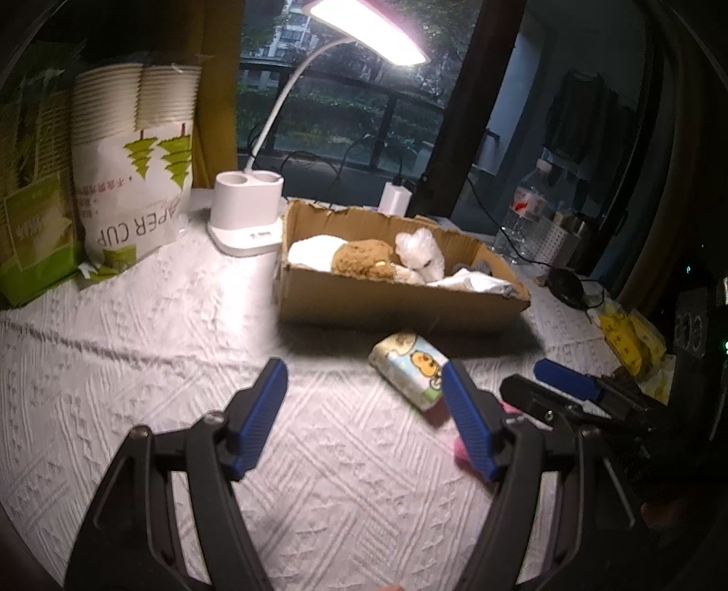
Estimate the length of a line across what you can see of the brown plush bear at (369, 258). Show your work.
Real size ~ 5.1 cm
Opposite edges: (334, 255), (392, 260)
Size in pixels = sqrt((392 - 334)**2 + (260 - 255)**2) = 58 px
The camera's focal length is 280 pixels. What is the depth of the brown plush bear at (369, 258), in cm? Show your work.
Distance from the camera = focal length * real size / size in pixels = 280 * 5.1 / 58 = 24.6 cm
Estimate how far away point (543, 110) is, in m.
1.425
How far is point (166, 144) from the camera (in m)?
0.195
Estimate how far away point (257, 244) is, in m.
0.304
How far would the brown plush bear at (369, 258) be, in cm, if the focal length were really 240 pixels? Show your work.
Distance from the camera = focal length * real size / size in pixels = 240 * 5.1 / 58 = 21.1 cm
